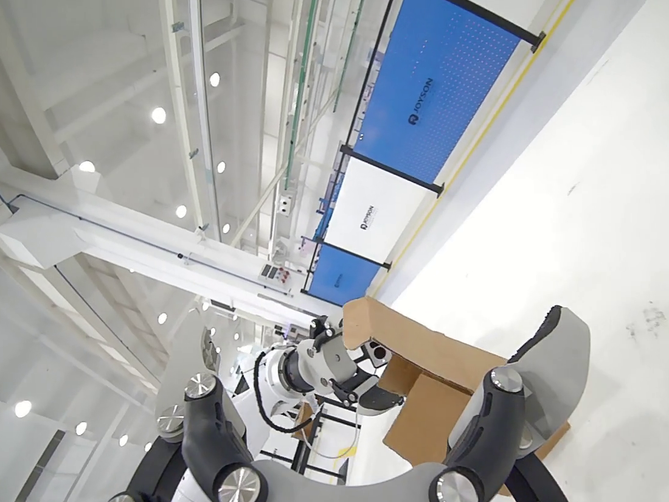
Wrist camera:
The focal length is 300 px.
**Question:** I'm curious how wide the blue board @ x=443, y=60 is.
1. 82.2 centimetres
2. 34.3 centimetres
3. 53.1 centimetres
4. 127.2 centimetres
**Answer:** 1. 82.2 centimetres

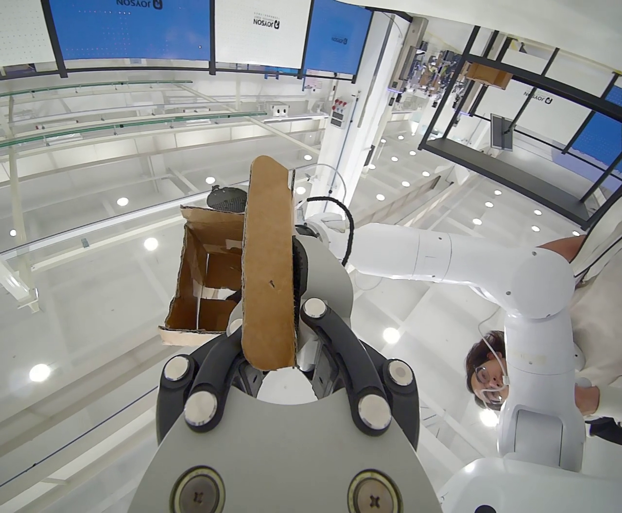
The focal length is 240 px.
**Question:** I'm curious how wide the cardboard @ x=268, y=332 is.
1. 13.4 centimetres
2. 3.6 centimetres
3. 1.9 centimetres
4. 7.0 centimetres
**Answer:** 3. 1.9 centimetres

